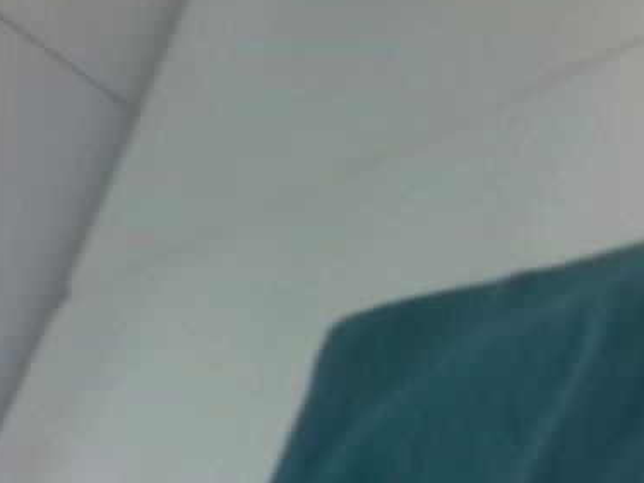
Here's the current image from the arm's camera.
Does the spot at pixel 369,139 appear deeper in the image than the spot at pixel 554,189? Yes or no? yes
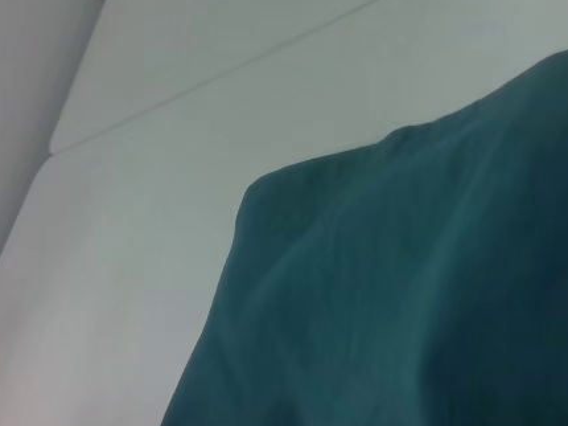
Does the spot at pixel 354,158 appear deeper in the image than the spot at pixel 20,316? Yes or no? no
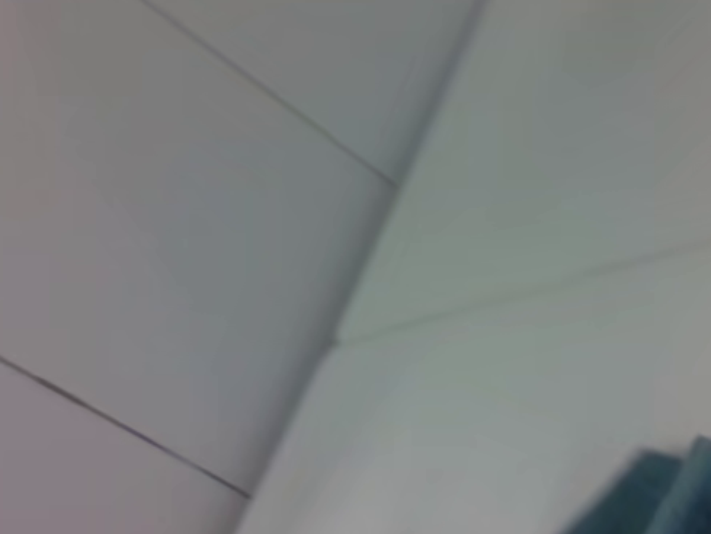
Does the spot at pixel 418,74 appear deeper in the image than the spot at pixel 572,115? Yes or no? yes
